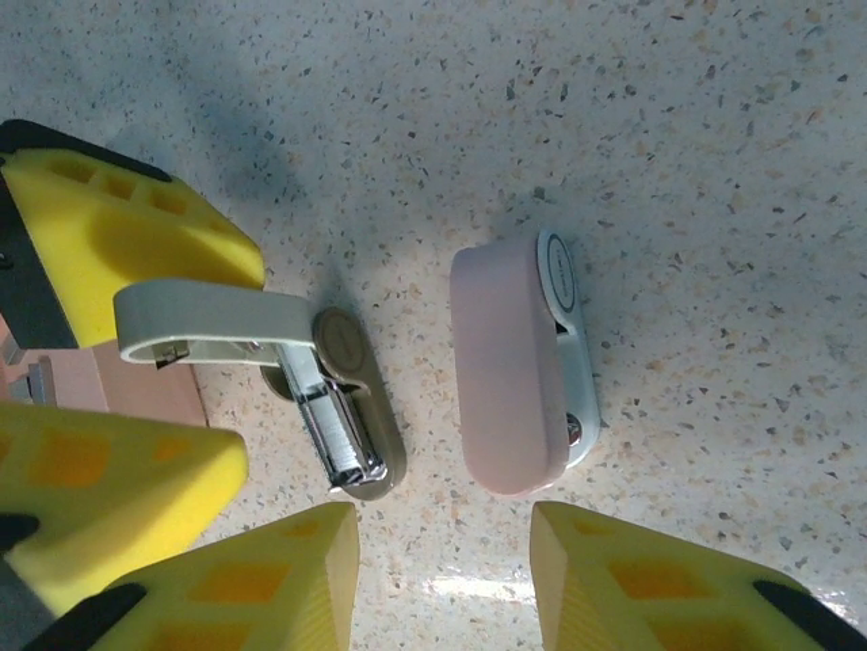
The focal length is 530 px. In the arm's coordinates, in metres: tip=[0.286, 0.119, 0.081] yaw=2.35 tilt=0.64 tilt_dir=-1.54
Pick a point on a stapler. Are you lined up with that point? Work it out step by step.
Stapler: pixel (317, 362)
Going straight down, the gripper lands at: (508, 478)
Gap right in the picture ≈ -0.071 m
Gap up in the picture ≈ 0.022 m
Picture right, in the arm's axes = (cos(yaw), sin(yaw)) = (cos(2.35), sin(2.35)) = (-0.703, 0.711)
Picture up, in the arm's axes = (-sin(yaw), cos(yaw)) = (-0.711, -0.703)
Move = gap right * picture right + gap up * picture up = -0.071 * (-0.703, 0.711) + 0.022 * (-0.711, -0.703) = (0.034, -0.066) m
Goal = tip + move = (0.286, 0.119) + (0.034, -0.066) = (0.320, 0.053) m
Length of the move = sqrt(0.034^2 + (-0.066)^2) = 0.074 m
Lined up (within 0.02 m)? 0.074 >= 0.02, so no
